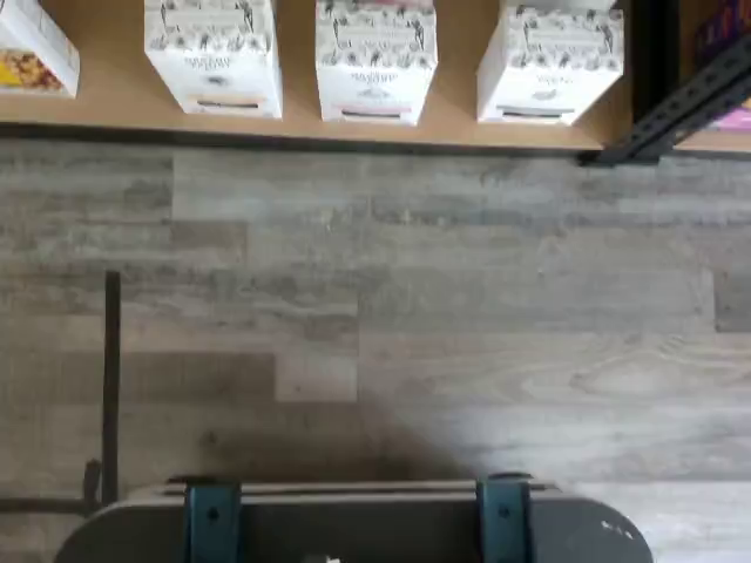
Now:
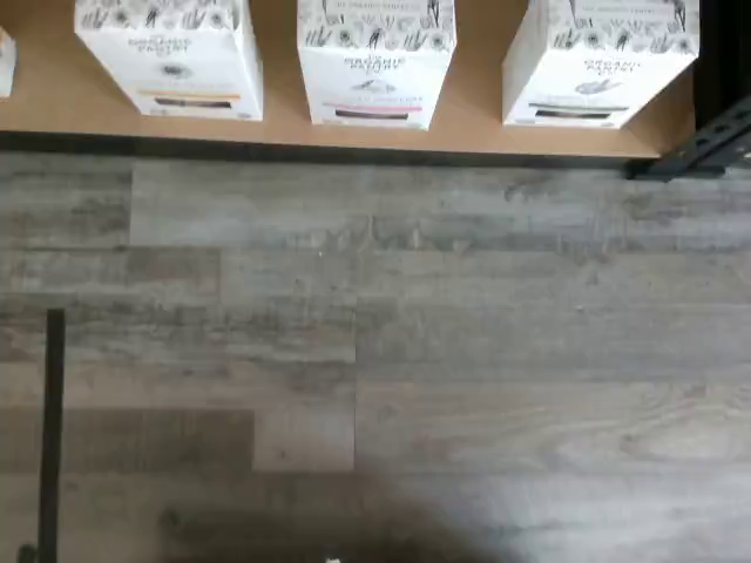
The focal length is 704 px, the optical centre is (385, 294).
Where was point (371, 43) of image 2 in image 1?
[372, 63]
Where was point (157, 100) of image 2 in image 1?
[199, 102]
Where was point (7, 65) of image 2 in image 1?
[74, 72]
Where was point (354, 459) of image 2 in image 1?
[357, 392]
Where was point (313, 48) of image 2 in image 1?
[328, 66]
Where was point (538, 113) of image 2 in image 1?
[504, 113]
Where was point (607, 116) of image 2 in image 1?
[559, 116]
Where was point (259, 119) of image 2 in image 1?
[279, 116]
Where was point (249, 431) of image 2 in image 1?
[271, 370]
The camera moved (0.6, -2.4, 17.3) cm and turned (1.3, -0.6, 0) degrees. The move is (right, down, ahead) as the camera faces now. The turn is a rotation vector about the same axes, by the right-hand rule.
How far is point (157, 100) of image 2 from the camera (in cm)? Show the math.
Match in image 1: (199, 102)
Lens distortion: small
With the camera's turn undone = (199, 102) rotated by (-1.3, 0.6, 0) degrees = (208, 120)
Parallax in x = 208 − 157 = 51 px
Pixels from centre = 208 − 385 = -177 px
Depth = (focal length × move right − pixels from centre × move ahead) / parallax = (704 × 0.6 − (-177) × 17.3) / 51 = (422.4 − (-3062.1)) / 51 = 3484.5 / 51 = 68.3 cm
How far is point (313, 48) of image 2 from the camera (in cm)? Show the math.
Match in image 1: (328, 66)
Lens distortion: small
With the camera's turn undone = (328, 66) rotated by (-1.3, 0.6, 0) degrees = (336, 84)
Parallax in y = 84 − 48 = 36 px
Pixels from centre = 84 − 294 = -210 px
Depth = (focal length × move down − pixels from centre × move ahead) / parallax = (704 × (-2.4) − (-210) × 17.3) / 36 = (-1689.6 − (-3633)) / 36 = 1943.4 / 36 = 54.0 cm
